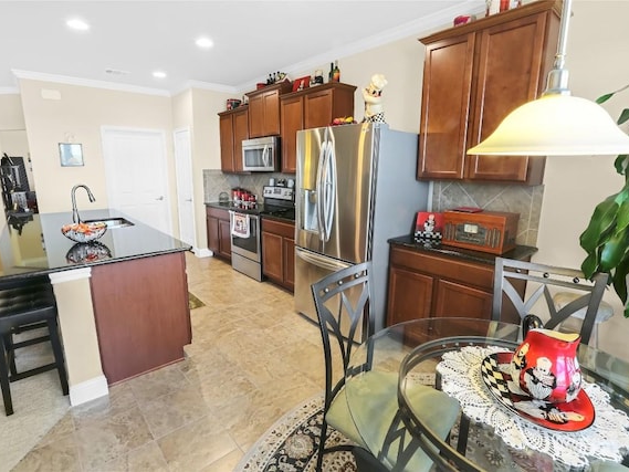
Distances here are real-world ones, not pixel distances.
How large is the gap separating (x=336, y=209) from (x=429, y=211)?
898 millimetres

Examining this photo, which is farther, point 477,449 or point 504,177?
point 504,177

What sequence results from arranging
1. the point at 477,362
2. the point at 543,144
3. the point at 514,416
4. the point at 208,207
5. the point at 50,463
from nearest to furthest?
the point at 543,144 < the point at 514,416 < the point at 477,362 < the point at 50,463 < the point at 208,207

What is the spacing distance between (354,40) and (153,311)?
3.14 m

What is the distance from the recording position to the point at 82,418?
1932 millimetres

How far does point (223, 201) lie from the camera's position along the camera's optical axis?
546cm

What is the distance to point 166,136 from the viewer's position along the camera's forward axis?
18.4 ft

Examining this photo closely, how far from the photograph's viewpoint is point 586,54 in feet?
6.98

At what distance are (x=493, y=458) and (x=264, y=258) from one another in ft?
11.1

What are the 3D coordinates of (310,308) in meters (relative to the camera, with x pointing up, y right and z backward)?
(-0.72, -0.05, -3.25)

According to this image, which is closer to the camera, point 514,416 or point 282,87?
point 514,416

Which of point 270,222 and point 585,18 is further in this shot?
point 270,222

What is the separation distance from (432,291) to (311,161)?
1500 mm

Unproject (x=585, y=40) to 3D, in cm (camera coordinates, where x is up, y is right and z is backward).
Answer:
(125, 172, -212)

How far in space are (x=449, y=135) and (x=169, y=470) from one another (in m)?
2.75

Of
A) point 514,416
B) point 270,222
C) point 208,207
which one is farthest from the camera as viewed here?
point 208,207

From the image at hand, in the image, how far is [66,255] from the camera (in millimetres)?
2046

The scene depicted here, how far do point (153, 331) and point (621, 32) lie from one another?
3563mm

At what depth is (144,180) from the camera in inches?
219

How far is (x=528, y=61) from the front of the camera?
208 centimetres

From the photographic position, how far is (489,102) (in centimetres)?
228

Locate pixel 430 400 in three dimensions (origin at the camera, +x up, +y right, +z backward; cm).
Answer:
(-65, 46, -130)

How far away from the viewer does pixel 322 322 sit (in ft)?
4.68
